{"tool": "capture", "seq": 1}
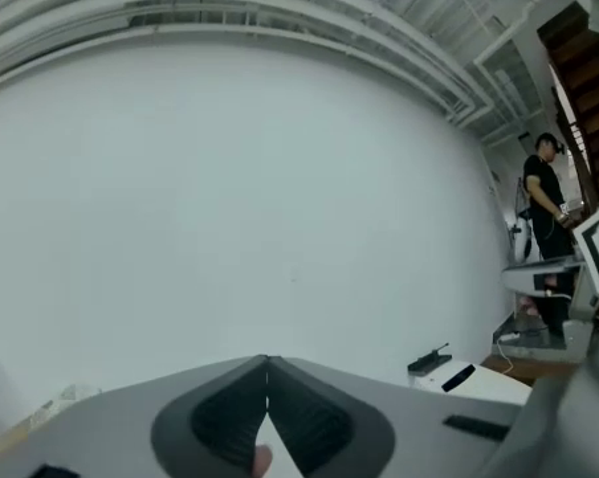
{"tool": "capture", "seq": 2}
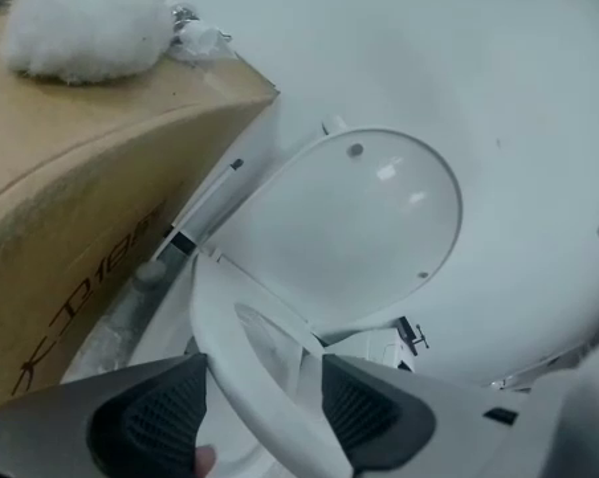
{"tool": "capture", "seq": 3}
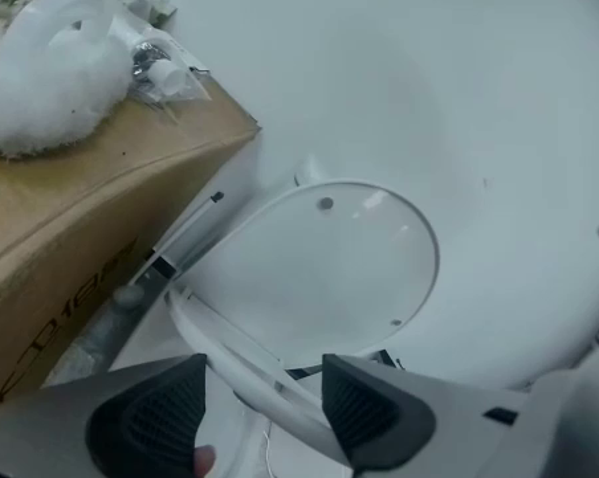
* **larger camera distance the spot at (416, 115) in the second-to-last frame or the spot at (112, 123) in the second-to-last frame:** The spot at (416, 115) in the second-to-last frame.
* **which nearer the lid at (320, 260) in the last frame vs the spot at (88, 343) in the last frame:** The lid at (320, 260) in the last frame.
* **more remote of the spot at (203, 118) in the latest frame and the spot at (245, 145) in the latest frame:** The spot at (245, 145) in the latest frame.
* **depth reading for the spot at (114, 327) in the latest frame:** 45.1 centimeters.
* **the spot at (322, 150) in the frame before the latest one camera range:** 25.9 centimeters.
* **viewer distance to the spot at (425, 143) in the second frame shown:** 25.0 centimeters.
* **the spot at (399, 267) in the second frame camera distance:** 37.5 centimeters.
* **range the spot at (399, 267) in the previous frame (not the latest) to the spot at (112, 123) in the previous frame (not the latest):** 43.6 centimeters.
